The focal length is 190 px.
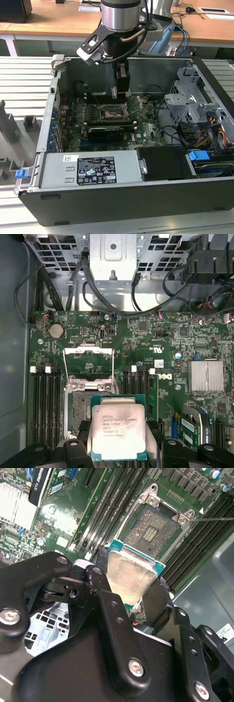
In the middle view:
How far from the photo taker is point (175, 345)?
27.8 centimetres

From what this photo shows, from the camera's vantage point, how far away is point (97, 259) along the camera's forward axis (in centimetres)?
19.8

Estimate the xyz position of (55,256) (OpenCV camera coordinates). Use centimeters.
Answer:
(-7.9, -12.3, 24.6)

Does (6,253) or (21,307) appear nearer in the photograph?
(6,253)

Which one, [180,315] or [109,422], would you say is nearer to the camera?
[109,422]

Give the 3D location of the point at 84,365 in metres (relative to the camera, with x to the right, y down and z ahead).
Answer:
(-0.047, 0.021, 0.271)

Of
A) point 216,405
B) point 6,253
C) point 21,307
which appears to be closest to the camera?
point 6,253

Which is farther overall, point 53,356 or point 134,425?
point 53,356

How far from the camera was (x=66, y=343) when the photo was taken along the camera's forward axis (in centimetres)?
27.3

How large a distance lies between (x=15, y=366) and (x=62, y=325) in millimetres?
84

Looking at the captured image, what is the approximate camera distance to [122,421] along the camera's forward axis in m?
0.154

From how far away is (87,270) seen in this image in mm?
209

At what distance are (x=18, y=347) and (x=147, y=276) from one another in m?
0.212

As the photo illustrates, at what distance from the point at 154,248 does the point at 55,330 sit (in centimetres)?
16.6

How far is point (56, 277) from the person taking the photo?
0.972 ft

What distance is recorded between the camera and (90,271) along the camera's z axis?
0.669 feet

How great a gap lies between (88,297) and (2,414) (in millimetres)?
195

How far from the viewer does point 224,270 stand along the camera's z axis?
0.210 meters

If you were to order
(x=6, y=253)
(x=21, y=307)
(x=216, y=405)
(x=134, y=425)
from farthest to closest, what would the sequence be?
1. (x=216, y=405)
2. (x=21, y=307)
3. (x=6, y=253)
4. (x=134, y=425)

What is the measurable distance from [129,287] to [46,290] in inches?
4.97

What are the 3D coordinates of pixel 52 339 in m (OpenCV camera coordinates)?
(-0.092, -0.016, 0.272)

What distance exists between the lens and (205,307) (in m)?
0.278
